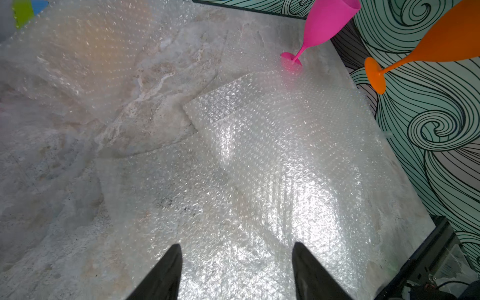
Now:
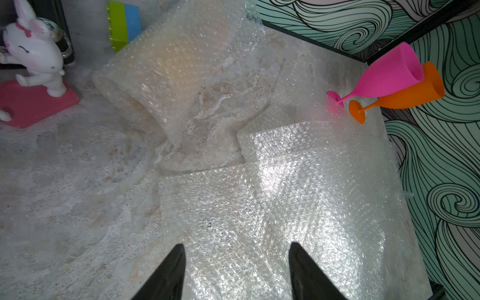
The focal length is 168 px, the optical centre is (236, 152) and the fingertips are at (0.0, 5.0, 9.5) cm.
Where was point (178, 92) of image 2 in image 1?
[93, 66]
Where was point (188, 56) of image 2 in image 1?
[96, 28]
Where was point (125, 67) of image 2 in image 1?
[15, 43]
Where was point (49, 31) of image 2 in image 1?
out of view
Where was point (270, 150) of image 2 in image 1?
[218, 112]
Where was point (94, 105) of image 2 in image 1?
[16, 107]
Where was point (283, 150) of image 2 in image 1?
[232, 109]
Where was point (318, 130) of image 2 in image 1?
[263, 79]
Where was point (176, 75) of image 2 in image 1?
[84, 47]
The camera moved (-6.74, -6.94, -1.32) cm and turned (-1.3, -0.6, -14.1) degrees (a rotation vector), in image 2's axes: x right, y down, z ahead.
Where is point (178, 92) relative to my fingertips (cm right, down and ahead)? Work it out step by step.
In image 1: (93, 66)
Lens distortion: small
With the camera's turn undone = (93, 66) rotated by (1.3, 0.6, 14.1) degrees = (120, 29)
Shift in y = 29 − 92 = -63 px
Pixels from centre = 29 − 152 = -123 px
Depth = (focal length × move down − pixels from centre × move ahead) / shift = (168 × (-6.94) − (-123) × (-1.32)) / (-63) = (-1165.92 − 162.36) / (-63) = -1328.28 / (-63) = 21.1 cm
Right of the camera ≈ -7.3 cm
Down from the camera ≈ -7.0 cm
Offset = (right, down, depth) − fingertips = (-7.3, -7.0, 21.1) − (0.0, 5.0, 9.5) = (-7.3, -12.0, 11.6) cm
Is that point where the fingertips would close? no
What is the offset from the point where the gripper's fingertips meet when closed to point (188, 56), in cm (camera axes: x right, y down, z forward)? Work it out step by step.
In image 1: (96, 28)
Lens distortion: small
With the camera's turn undone = (96, 28) rotated by (1.3, 0.6, 14.1) degrees = (131, -8)
Shift in y = -8 − 56 = -64 px
Pixels from centre = -8 − 152 = -160 px
Depth = (focal length × move down − pixels from centre × move ahead) / shift = (168 × (-6.94) − (-160) × (-1.32)) / (-64) = (-1165.92 − 211.2) / (-64) = -1377.12 / (-64) = 21.5 cm
Right of the camera ≈ -6.3 cm
Down from the camera ≈ -11.5 cm
Offset = (right, down, depth) − fingertips = (-6.3, -11.5, 21.5) − (0.0, 5.0, 9.5) = (-6.3, -16.5, 12.0) cm
Is that point where the fingertips would close? no
